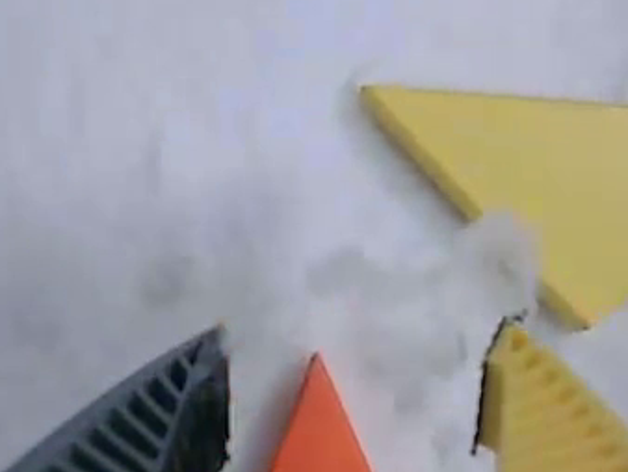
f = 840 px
The z-distance from the camera to the spot at [433, 220] is 169 mm.
The spot at [309, 467] has a depth from the camera of 152 mm.
From the viewpoint of this photo, the spot at [259, 25] is 170 mm away.
Of the pair the spot at [541, 467] and the spot at [340, 36], the one farther out is the spot at [340, 36].
The distance from the spot at [71, 246] to the spot at [309, 467] is 61 mm.
The distance between the camera and the spot at [71, 246] comes out to 163 mm.
The z-distance from the camera to the spot at [49, 69] is 166 mm.
The Euclidean distance from the spot at [541, 467] to the spot at [340, 36] measures 99 mm.
